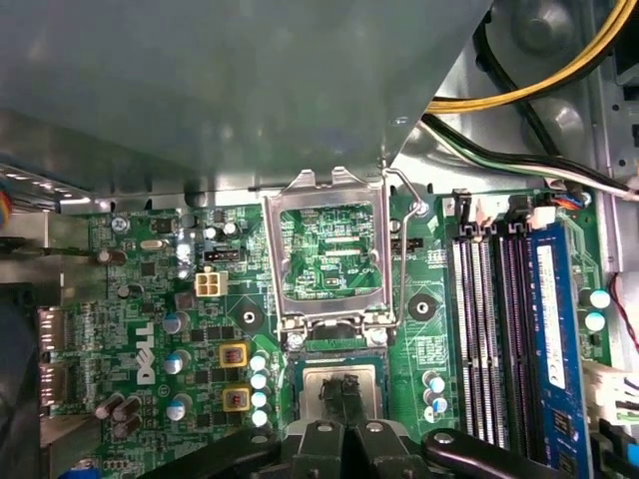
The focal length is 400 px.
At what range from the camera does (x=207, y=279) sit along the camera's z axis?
0.16 m

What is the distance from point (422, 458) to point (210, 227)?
11.7 centimetres

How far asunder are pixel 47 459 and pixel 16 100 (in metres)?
0.12

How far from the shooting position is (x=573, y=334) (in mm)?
138

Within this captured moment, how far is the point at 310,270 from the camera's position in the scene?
17.4 cm

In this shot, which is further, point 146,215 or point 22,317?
point 146,215

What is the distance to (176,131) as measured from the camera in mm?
108

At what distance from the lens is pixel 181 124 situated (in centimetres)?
10.4

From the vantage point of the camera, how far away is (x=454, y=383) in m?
0.17

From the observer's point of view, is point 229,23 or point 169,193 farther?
point 169,193

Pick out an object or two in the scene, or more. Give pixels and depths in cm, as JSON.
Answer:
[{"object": "cpu", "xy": [312, 390], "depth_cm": 16.6}]

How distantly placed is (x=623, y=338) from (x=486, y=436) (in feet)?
0.25

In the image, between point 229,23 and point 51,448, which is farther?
point 51,448

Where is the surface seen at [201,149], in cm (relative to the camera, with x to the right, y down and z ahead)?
(-3.8, -3.0, 12.5)

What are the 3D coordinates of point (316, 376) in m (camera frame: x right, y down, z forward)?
(-0.002, 0.056, 0.166)

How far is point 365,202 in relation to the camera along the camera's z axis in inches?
6.00

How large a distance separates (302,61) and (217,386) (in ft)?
0.46

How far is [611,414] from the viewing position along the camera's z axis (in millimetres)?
147
